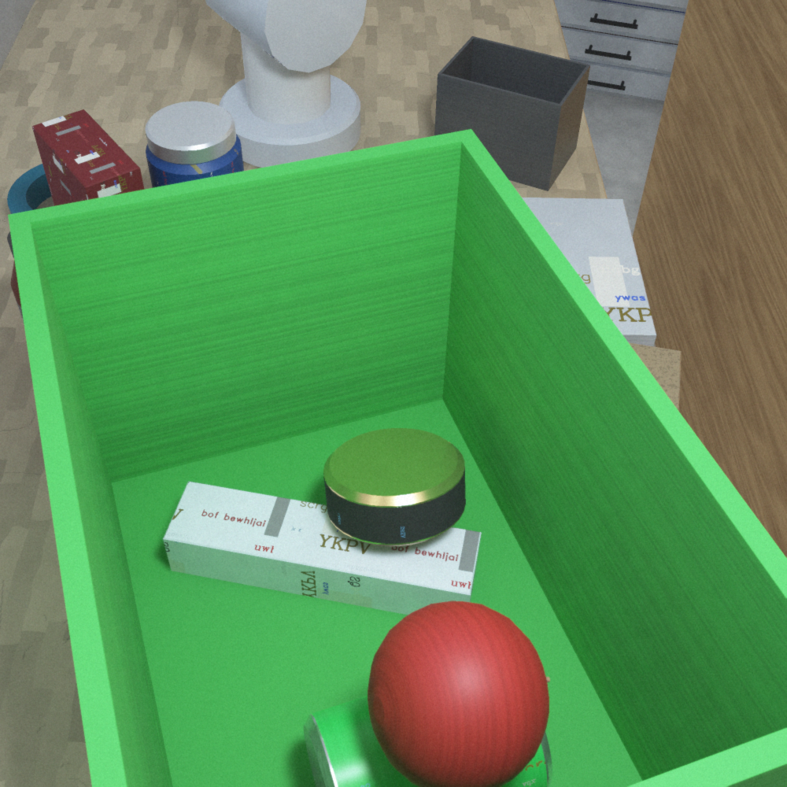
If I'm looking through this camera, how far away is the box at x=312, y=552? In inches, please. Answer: Depth: 23.3 inches.
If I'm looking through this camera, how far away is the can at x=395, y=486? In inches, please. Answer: Depth: 22.5 inches.
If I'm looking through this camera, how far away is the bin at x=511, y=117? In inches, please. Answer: Depth: 34.5 inches.
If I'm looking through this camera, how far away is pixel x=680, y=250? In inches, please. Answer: Depth: 71.0 inches.
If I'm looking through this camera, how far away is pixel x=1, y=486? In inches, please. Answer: Depth: 26.4 inches.
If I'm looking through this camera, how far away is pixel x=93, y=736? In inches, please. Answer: Depth: 12.9 inches.
